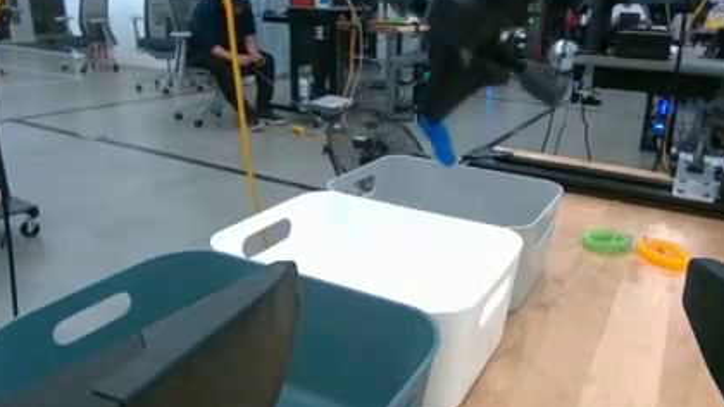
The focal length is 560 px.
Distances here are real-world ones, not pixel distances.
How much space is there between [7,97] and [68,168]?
2152 millimetres

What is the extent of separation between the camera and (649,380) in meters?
0.366

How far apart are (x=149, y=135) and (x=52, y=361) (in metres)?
4.303

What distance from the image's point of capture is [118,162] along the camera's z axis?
3.691 metres

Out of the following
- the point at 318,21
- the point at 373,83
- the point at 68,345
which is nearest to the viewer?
the point at 68,345

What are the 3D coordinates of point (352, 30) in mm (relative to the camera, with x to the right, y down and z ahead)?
(-68, -1451, 4666)

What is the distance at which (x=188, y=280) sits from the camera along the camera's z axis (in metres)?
0.380

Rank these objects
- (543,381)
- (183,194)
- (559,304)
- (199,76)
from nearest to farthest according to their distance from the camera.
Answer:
(543,381) → (559,304) → (183,194) → (199,76)

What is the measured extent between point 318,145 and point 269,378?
404.5 cm

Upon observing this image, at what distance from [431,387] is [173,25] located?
17.776ft

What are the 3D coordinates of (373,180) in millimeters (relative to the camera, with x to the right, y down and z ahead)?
(13, -24, 580)

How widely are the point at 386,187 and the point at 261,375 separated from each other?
1.656 feet

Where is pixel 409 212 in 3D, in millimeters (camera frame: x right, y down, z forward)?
(39, 7, 450)

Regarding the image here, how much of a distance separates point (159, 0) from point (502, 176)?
5421mm

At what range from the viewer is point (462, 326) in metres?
0.316

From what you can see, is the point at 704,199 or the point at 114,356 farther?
the point at 704,199

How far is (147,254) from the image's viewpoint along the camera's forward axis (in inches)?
97.34

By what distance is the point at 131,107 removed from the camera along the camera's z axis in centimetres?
525.2

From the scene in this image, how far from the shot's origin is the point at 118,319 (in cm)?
35.4

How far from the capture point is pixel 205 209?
295.7 centimetres

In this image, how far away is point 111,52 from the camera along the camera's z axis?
5.747 meters

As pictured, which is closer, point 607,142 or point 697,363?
point 697,363

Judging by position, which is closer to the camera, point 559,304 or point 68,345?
point 68,345
